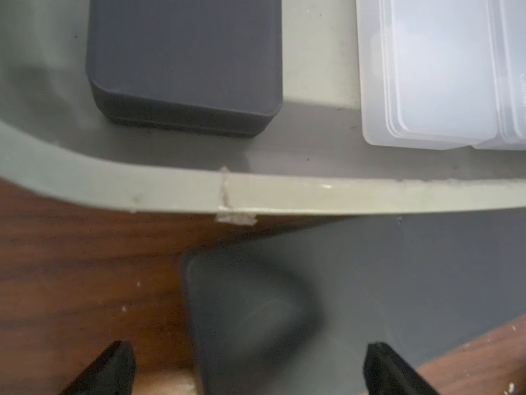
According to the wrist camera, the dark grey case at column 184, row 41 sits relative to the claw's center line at 0.085 m up.
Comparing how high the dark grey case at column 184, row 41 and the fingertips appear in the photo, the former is higher.
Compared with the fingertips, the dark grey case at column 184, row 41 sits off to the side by 0.023 m to the left.
